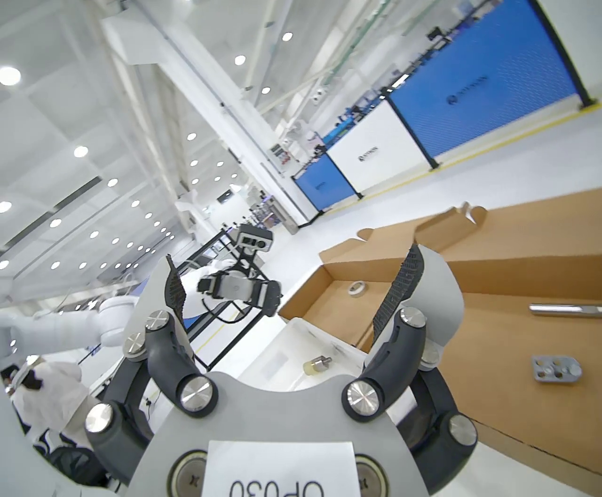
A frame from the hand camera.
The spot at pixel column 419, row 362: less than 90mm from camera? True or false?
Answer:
true
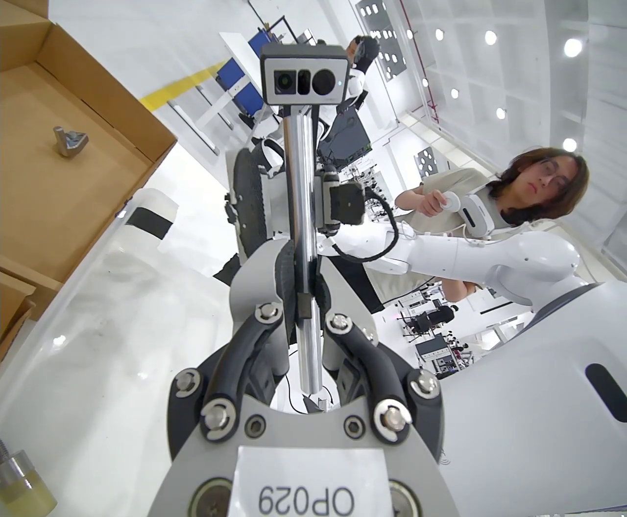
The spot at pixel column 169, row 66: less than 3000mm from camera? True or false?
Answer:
true
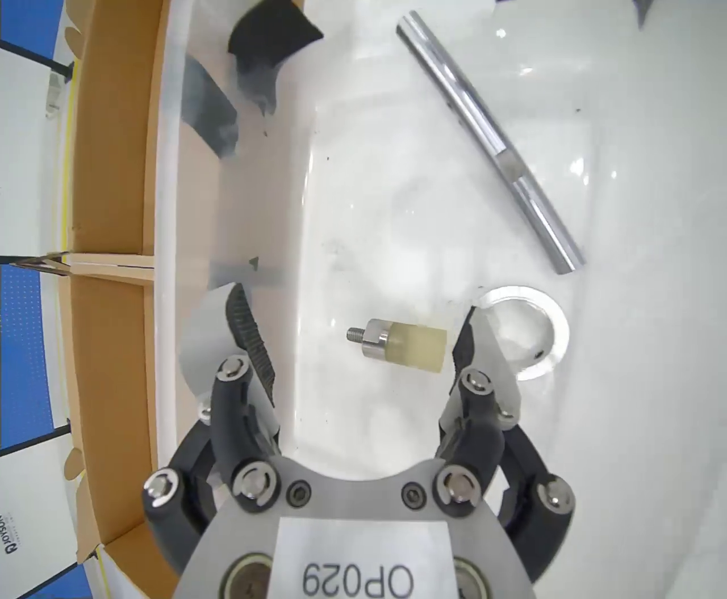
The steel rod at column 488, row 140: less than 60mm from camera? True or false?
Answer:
false
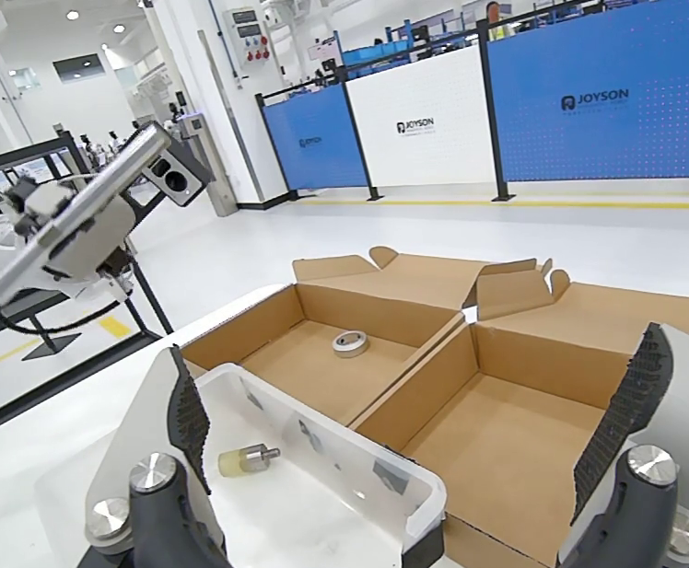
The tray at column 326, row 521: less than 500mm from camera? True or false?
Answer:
true
